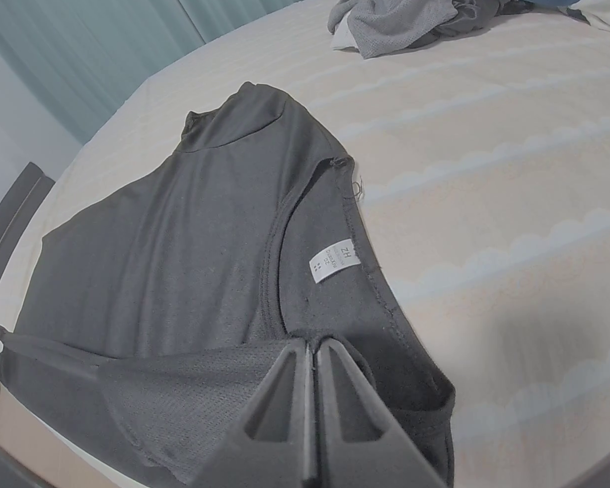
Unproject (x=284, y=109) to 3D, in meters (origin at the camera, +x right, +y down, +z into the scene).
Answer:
(-0.023, -0.153, 0.269)

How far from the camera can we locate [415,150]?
187 mm

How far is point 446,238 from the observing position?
0.146m

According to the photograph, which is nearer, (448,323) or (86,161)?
(448,323)

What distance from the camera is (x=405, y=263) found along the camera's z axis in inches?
5.90

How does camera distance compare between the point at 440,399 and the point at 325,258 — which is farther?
the point at 325,258

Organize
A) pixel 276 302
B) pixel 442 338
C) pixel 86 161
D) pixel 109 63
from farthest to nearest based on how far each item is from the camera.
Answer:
1. pixel 109 63
2. pixel 86 161
3. pixel 276 302
4. pixel 442 338

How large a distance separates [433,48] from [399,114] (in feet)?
0.516

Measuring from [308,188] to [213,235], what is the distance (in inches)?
3.59

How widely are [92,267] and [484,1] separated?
2.071ft

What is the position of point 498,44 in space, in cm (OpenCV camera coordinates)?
(24.7, -24.1, 21.4)

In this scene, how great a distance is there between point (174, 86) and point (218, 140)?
23.32 inches

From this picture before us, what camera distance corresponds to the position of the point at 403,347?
0.409 feet

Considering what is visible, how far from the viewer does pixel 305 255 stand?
0.576ft

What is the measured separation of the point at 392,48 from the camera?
0.268 meters

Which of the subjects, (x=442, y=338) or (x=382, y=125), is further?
(x=382, y=125)

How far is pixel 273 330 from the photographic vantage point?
0.152 metres

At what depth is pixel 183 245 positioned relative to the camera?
0.738ft

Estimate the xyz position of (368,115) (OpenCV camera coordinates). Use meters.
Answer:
(0.063, -0.124, 0.228)

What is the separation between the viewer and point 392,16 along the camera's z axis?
23.4cm

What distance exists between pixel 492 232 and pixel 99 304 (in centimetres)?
35.4

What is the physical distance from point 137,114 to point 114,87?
1297 mm

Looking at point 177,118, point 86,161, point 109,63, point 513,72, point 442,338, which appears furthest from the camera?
point 109,63
